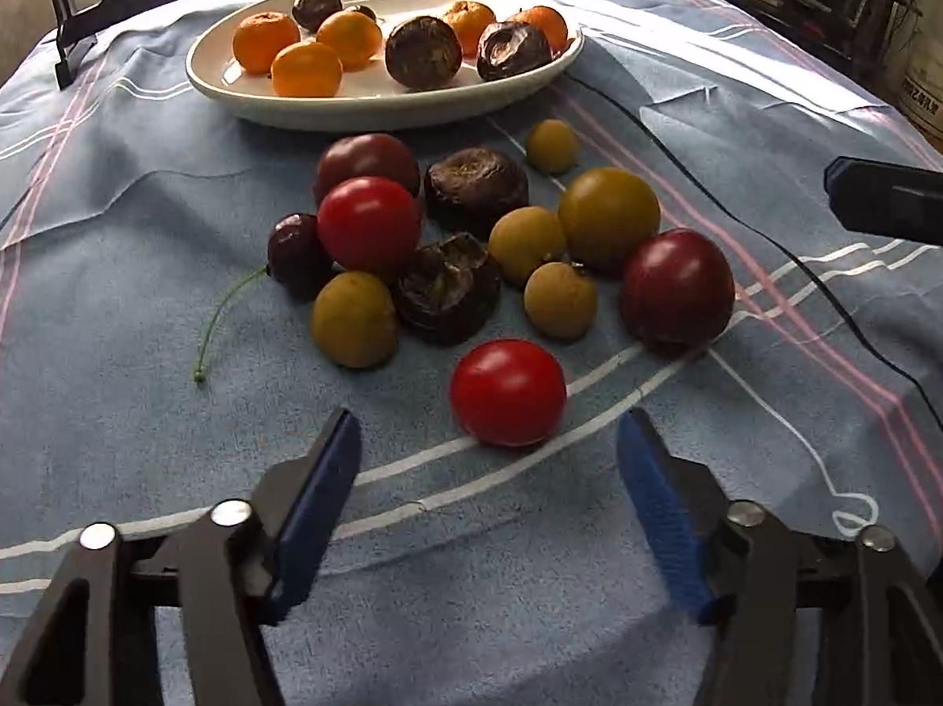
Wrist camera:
Before I do anything, I need to know how wide the red tomato is. Answer in centimetres. Answer: 3.1 cm.
What distance separates the red tomato from the camera? Answer in centimetres. Answer: 12.1 cm.
Find the distance between the white plate and the camera. Answer in centimetres. Answer: 20.0 cm.
